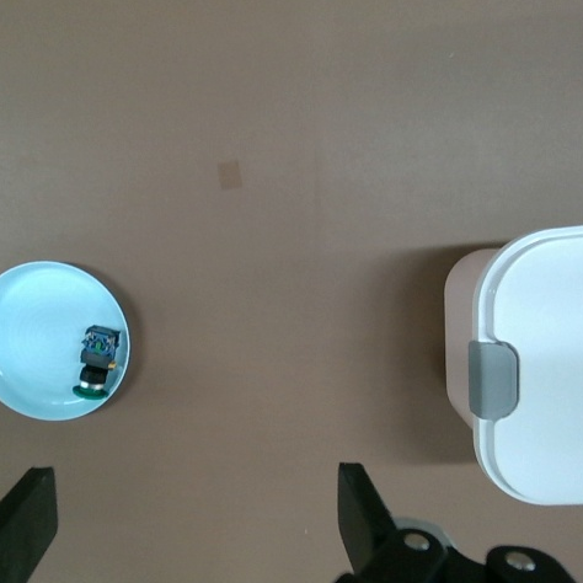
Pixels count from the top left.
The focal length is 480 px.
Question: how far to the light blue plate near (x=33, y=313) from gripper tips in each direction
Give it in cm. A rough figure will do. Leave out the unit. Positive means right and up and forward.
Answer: [-22, 1, 39]

